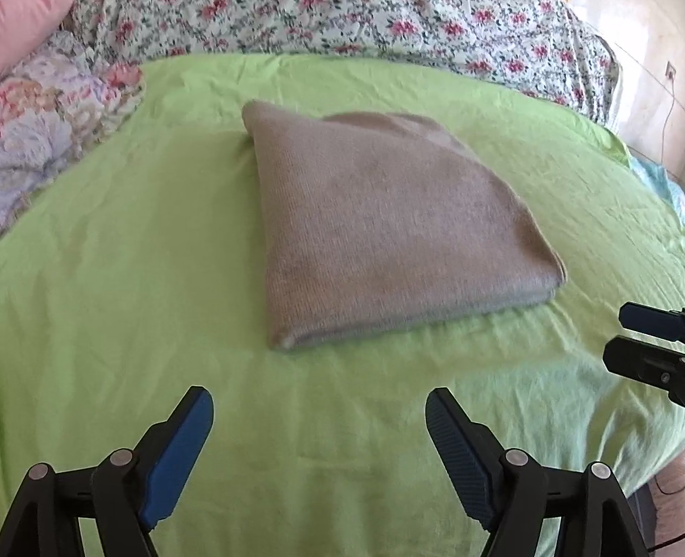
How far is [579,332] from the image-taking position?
0.242 metres

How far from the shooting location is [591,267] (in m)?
0.298

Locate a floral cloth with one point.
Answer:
(21,150)

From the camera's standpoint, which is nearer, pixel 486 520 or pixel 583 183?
pixel 486 520

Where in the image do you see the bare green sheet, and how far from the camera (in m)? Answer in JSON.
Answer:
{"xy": [89, 319], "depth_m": 0.202}

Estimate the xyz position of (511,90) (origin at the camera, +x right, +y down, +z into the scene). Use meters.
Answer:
(0.426, -0.474, 0.637)

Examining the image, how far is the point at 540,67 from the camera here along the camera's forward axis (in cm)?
61.2

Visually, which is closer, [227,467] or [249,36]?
[227,467]

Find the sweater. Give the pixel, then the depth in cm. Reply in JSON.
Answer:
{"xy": [379, 224], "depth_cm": 24.1}

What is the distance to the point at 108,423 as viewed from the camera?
152 millimetres

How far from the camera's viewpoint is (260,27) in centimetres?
48.5

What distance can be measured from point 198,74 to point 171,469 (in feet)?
2.184

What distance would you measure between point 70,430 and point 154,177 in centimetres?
31.0

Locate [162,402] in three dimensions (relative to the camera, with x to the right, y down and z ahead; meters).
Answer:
(-0.113, 0.077, 0.172)

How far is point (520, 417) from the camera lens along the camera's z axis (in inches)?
7.32

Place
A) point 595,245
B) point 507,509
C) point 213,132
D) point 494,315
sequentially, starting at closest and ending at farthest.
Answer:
point 507,509 → point 494,315 → point 595,245 → point 213,132

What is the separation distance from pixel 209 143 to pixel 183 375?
0.346 m

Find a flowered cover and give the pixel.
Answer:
(352,8)

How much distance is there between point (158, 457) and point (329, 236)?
0.190 m

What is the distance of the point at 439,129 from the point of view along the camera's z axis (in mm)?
368

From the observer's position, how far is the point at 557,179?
1.520 feet
